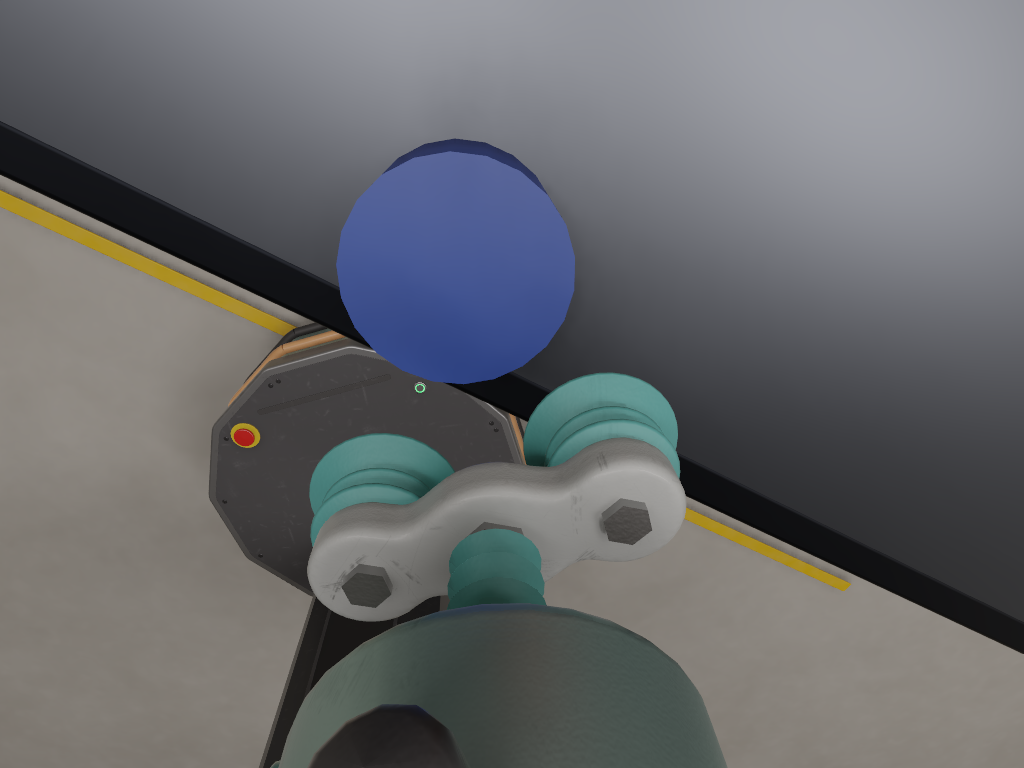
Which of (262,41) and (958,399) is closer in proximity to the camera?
(262,41)

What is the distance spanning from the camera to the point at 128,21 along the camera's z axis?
0.764ft

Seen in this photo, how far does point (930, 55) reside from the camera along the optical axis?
251 mm

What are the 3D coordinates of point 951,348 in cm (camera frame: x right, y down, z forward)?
(22.4, -1.8, 31.3)

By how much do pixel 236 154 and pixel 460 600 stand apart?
23.3 centimetres

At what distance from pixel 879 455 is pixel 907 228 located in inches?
5.02

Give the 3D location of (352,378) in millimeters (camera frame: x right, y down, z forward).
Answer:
(-257, -9, 988)

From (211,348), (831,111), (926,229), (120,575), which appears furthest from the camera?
(120,575)

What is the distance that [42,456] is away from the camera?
4.319ft

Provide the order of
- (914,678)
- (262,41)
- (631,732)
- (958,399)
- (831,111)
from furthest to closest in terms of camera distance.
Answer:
(914,678), (958,399), (831,111), (262,41), (631,732)

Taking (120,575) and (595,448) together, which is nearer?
(595,448)

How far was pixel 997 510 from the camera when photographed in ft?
1.19

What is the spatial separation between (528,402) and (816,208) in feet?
0.53

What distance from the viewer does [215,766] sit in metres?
1.82

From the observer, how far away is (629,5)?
0.24 m

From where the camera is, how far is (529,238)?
0.23 metres

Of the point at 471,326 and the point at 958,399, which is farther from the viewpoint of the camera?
the point at 958,399

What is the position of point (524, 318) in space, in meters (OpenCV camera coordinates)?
(0.005, -0.026, 0.241)

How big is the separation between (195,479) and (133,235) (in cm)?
124.9

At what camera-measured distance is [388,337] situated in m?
0.24

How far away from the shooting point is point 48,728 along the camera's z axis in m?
1.71

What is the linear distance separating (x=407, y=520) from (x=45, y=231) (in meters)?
1.33

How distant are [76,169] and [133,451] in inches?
49.73
